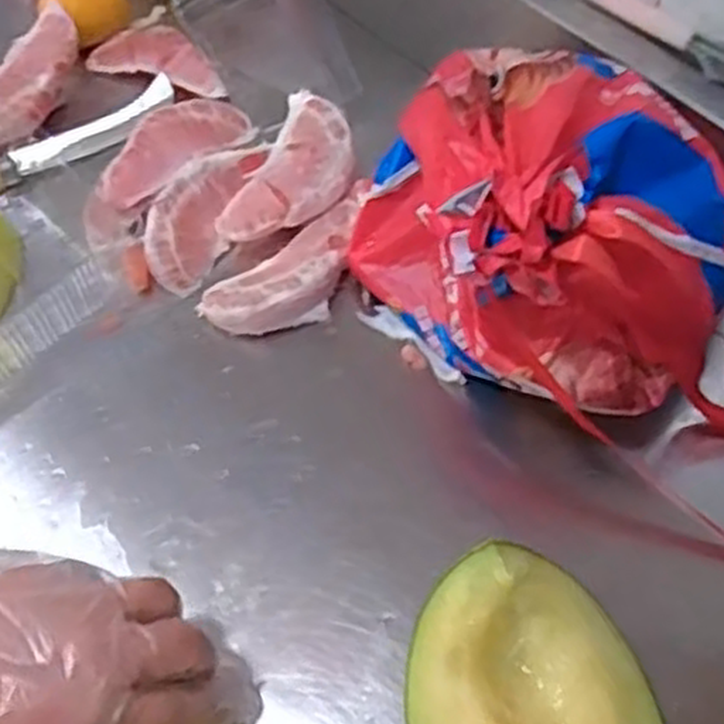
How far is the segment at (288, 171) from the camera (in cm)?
52.7
